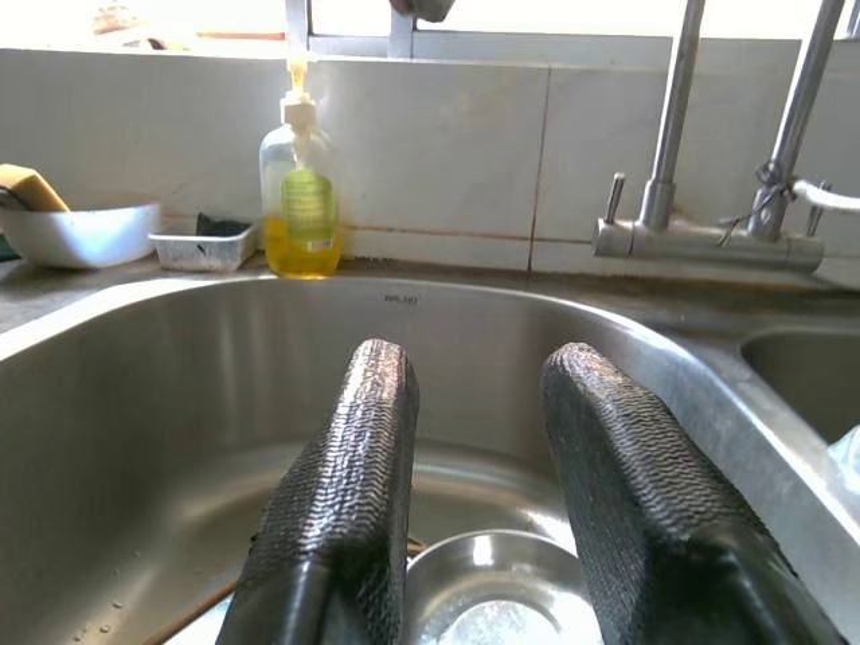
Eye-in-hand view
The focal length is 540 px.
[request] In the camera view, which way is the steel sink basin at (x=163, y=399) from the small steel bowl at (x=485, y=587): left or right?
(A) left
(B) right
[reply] (A) left
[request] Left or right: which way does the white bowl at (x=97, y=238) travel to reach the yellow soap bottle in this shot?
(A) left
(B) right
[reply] (B) right
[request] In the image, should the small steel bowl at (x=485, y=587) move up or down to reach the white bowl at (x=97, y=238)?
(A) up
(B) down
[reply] (A) up
